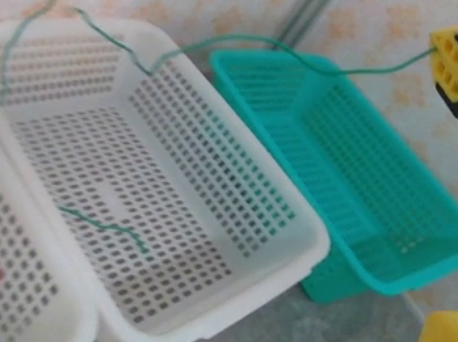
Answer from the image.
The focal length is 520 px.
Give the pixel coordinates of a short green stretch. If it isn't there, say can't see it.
(99,224)
